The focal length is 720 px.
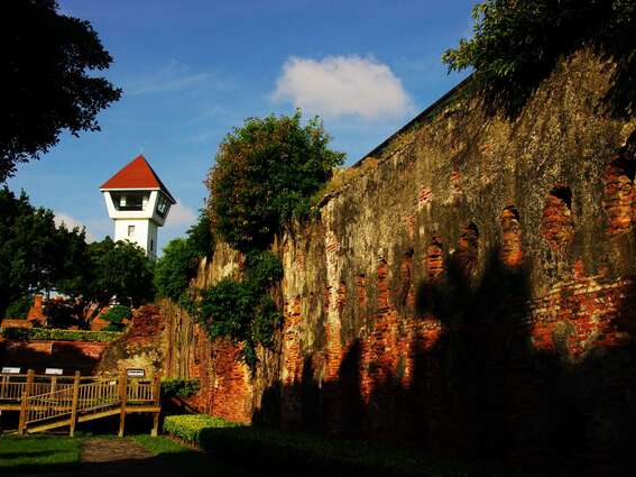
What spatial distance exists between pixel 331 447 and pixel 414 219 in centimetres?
366

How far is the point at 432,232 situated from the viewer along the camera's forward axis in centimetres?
1056

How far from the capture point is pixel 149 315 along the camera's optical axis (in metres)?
31.4

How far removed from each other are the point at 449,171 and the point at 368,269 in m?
3.13

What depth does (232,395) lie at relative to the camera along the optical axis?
19724 mm

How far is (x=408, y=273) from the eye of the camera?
11.4 metres

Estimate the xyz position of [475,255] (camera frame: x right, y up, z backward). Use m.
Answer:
(2.08, -0.22, -9.58)

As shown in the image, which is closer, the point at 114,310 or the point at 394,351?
the point at 394,351

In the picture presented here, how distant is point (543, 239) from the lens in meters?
7.92

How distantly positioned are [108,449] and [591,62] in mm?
14226

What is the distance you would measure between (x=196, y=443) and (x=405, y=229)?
357 inches

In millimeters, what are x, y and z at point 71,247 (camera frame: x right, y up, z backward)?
(-14918, -543, -43848)

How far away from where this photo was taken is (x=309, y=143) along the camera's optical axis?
17862 mm

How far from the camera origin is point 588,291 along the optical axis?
23.6 ft

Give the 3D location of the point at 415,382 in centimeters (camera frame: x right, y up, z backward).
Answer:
(143, -211, -1059)

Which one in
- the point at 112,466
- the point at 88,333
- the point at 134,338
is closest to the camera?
the point at 112,466

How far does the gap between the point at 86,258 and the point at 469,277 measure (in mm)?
40173

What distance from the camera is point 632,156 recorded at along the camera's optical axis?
675 cm

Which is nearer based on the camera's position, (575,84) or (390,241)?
(575,84)

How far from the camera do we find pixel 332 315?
14100 mm

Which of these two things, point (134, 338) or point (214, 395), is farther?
point (134, 338)

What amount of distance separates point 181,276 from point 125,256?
2886 cm

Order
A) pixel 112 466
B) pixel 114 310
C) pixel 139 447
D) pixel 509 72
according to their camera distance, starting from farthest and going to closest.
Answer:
pixel 114 310, pixel 139 447, pixel 112 466, pixel 509 72
